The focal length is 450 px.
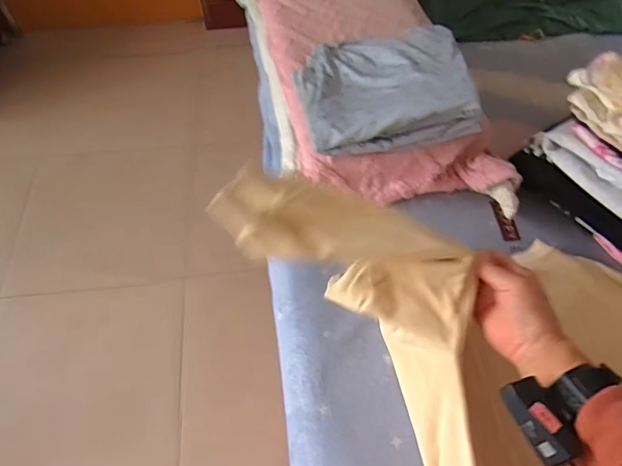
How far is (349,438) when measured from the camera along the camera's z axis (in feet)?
1.76

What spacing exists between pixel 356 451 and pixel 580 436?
0.25 meters

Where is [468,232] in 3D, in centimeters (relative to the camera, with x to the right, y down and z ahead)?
(24.7, -0.1, 70.1)

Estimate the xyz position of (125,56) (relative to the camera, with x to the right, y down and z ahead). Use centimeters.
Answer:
(-84.6, -80.8, 204.7)

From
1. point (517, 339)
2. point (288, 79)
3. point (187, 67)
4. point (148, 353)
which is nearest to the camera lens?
point (517, 339)

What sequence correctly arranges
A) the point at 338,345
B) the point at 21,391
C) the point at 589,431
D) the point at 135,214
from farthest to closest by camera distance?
the point at 135,214 > the point at 21,391 > the point at 338,345 > the point at 589,431

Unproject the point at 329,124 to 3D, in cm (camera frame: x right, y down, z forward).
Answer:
(2.8, -16.3, 67.1)

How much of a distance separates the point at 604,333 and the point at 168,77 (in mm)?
2037

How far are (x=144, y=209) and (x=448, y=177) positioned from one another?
1.53 metres

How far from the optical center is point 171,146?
79.09 inches

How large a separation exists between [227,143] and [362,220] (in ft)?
5.33

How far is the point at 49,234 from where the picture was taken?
5.615 ft

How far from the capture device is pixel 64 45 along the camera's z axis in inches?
75.41

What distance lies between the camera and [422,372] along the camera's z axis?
0.51 m

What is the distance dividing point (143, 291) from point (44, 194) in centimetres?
56.2

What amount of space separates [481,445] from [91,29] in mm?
2187

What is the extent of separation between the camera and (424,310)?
1.616 ft

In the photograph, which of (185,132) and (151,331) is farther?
(185,132)

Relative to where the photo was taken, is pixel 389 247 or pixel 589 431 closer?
pixel 589 431

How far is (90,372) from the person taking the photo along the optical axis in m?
1.53

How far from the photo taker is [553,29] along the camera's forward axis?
3.268 ft

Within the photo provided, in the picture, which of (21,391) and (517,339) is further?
(21,391)

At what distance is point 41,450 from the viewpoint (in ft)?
4.46
